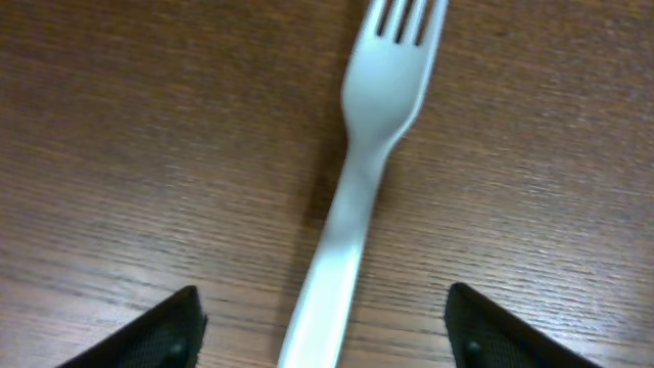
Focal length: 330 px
Camera-to-pixel <54, 155> range? -> 125 millimeters
Between pixel <274, 147> and pixel <54, 155>, how far is it? -> 85 millimeters
What's the depth of pixel <175, 27> in this frame? -> 112 millimeters
Distance of pixel <386, 336> from the lens? -> 133 millimeters
Give the depth of pixel <577, 207> relative to the camera. -> 118 millimeters
Depth estimate for pixel <183, 93>, please. -> 117 millimeters
